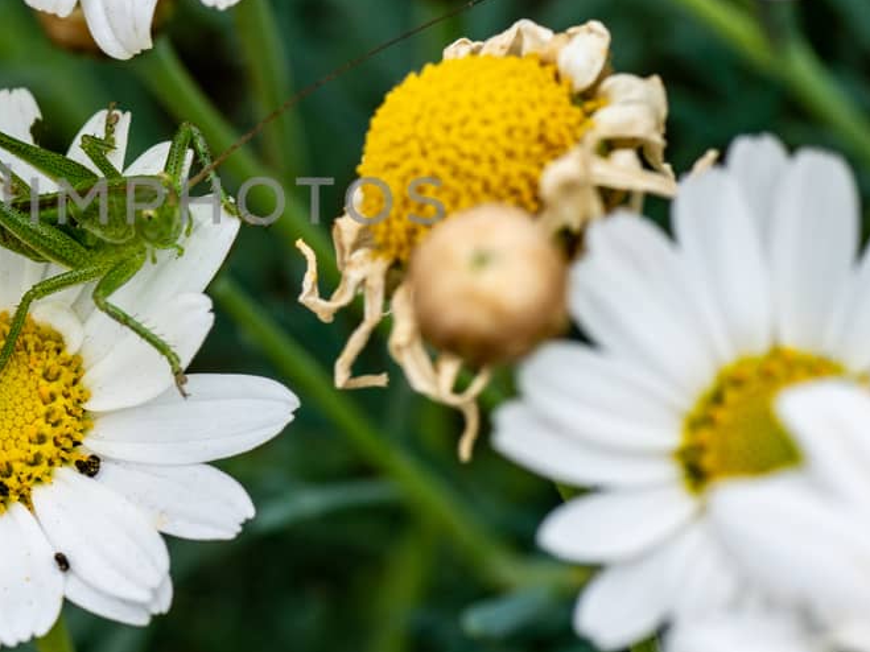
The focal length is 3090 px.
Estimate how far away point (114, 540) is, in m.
0.19
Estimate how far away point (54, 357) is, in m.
0.20
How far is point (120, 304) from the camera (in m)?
0.19
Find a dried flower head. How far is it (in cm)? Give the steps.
Position in the image: (485, 159)
Opposite edges: (337, 362), (611, 41)
Size in pixels = sqrt((611 - 337)**2 + (362 - 41)**2) = 422 px
True size ~ 2.4 cm
Distance from the camera = focal length * true size / size in pixels = 3090 * 2.4 / 422 = 17.6 cm
